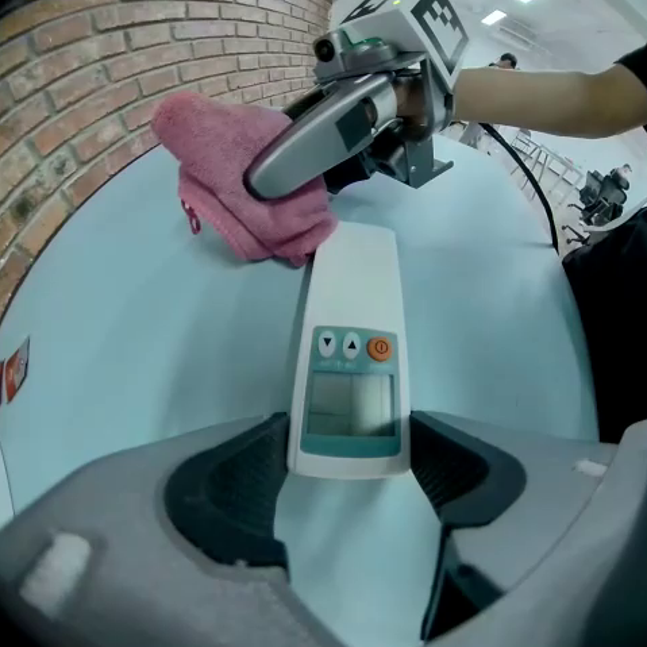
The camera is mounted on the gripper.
will need to grip the white remote control at (350, 328), how wide is it
5.3 centimeters.
